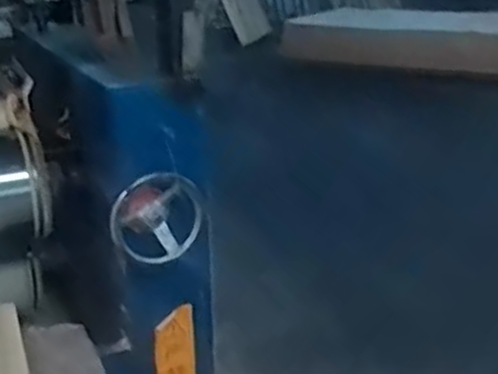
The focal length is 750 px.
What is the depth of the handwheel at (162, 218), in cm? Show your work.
Endpoints: (110, 216), (203, 216)
Real span: about 14.9 cm
Apparent span = 203 - 110 = 93 px
Depth = focal length * real span / apparent span = 750 * 14.9 / 93 = 120.2 cm
